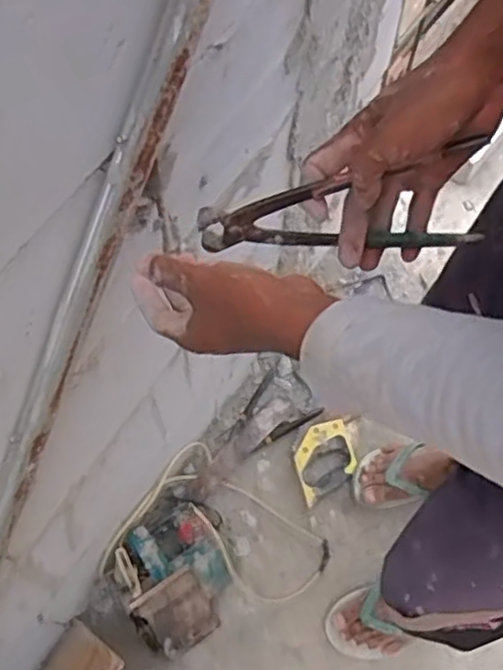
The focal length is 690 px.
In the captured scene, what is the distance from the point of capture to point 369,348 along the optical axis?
40.2cm

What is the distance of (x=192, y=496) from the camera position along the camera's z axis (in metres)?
1.227

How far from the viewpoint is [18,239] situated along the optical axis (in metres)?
0.478

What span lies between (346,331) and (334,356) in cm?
1.7

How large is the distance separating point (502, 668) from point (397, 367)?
38.78 inches

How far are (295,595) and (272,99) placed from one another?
31.94 inches

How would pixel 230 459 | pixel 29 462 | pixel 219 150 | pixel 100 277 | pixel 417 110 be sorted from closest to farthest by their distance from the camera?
pixel 417 110, pixel 100 277, pixel 29 462, pixel 219 150, pixel 230 459

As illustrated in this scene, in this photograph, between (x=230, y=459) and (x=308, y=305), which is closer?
(x=308, y=305)

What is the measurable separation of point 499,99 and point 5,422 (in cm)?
45.5

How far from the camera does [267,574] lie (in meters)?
1.161

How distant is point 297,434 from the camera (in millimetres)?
1275

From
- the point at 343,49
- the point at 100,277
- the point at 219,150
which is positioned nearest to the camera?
the point at 100,277

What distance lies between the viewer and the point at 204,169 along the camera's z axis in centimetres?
68.1

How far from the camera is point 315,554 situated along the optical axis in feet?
3.846

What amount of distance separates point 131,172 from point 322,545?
85.1 cm

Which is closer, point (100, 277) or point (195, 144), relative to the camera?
point (100, 277)

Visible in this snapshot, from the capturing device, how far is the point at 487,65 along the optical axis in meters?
0.428

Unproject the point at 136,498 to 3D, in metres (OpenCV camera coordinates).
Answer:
(-0.181, 0.258, 1.081)

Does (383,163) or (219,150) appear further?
(219,150)

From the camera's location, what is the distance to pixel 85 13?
435 mm

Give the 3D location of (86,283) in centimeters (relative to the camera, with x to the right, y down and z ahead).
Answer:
(-13.2, -4.1, 55.6)

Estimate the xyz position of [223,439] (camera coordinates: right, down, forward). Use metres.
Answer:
(-0.052, 0.195, 1.284)

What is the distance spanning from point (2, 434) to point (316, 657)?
0.777 metres
